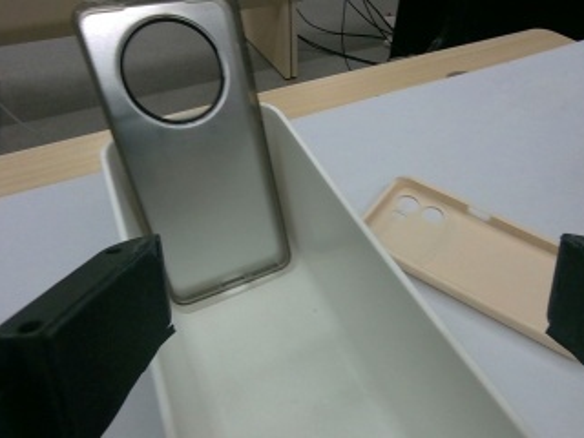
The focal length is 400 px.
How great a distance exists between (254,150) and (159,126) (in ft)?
0.172

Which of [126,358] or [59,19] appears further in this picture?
[59,19]

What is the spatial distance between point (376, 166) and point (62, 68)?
2.117m

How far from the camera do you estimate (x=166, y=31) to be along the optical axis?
226.7 cm

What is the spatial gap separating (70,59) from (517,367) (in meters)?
2.373

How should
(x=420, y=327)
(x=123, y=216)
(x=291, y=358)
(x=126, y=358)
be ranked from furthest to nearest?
1. (x=291, y=358)
2. (x=123, y=216)
3. (x=420, y=327)
4. (x=126, y=358)

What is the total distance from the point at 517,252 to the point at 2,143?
1.814 metres

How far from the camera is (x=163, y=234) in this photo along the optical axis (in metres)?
0.229

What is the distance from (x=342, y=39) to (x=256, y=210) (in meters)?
2.087

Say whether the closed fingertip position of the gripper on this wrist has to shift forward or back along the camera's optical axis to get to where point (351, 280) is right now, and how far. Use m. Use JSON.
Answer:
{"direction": "forward", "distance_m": 0.086}

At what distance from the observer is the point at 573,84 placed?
1.443ft

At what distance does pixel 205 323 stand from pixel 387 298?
0.411ft

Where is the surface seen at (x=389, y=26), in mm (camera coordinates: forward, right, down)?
(1863, 471, -926)

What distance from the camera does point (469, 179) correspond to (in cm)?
33.3

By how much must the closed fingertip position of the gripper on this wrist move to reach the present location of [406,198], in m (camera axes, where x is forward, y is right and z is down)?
(0.204, 0.074, -0.025)

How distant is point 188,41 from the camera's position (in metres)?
2.190

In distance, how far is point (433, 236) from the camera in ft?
0.943

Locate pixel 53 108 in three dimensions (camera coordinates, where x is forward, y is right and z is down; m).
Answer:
(1.732, -0.985, -0.461)

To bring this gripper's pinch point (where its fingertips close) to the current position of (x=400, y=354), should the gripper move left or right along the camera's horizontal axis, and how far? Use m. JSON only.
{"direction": "right", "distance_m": 0.028}

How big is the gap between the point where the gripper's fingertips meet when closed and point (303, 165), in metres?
0.106

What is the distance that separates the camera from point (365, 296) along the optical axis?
0.187m

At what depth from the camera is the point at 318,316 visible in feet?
0.797

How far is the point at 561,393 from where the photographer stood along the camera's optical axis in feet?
0.681

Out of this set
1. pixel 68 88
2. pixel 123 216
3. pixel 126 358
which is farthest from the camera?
pixel 68 88

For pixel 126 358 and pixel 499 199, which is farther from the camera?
pixel 499 199

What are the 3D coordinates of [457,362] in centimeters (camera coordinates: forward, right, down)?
(13.1, 5.7, 4.9)

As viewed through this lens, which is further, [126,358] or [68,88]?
[68,88]
